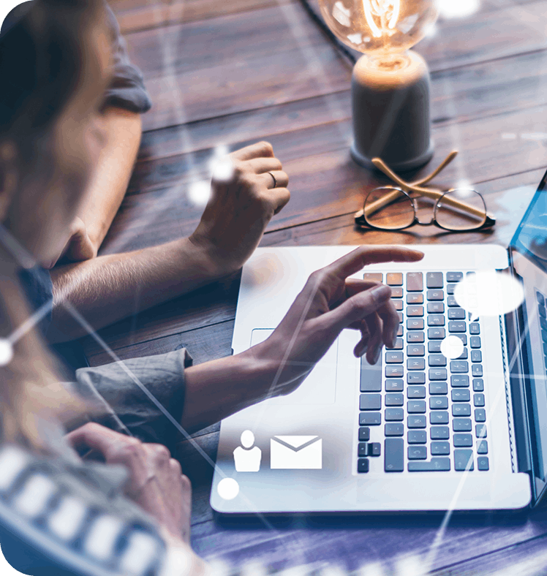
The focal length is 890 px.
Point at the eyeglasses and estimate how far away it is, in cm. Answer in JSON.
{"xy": [406, 209], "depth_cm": 95.0}
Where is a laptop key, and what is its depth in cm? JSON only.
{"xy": [430, 465], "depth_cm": 74.8}
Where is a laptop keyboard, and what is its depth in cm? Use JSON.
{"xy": [424, 384], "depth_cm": 79.6}
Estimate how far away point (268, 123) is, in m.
1.092
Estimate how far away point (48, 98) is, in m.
0.661
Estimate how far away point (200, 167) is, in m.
1.053
